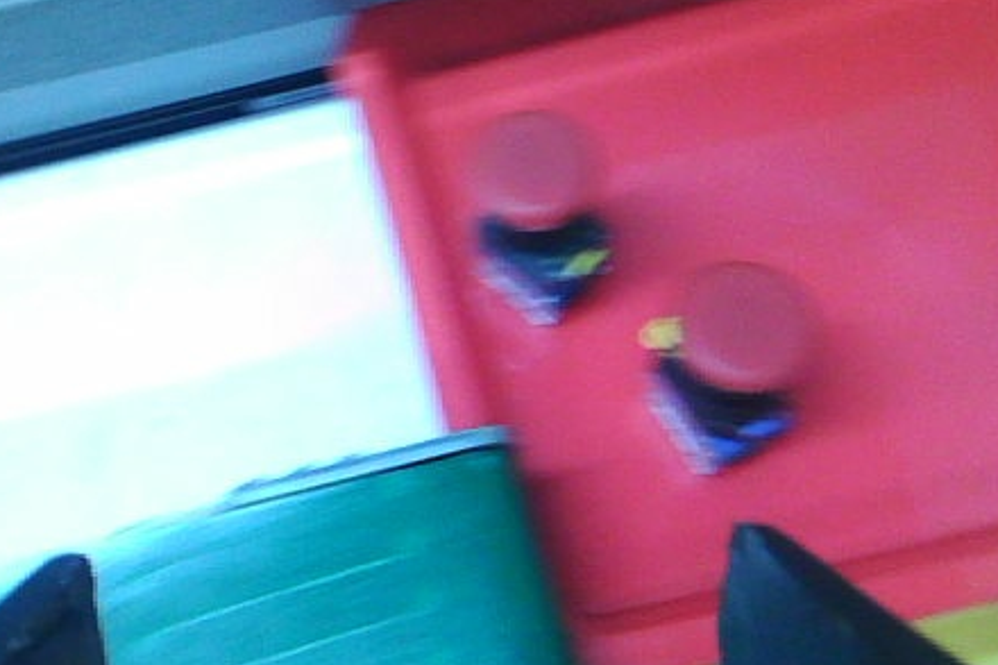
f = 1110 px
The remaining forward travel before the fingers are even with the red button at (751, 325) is 183mm.
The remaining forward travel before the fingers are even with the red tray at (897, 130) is 305mm.
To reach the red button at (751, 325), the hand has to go right.
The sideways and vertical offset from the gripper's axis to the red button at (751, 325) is 90mm to the right and 35mm down.
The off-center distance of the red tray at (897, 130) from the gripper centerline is 173mm to the right.
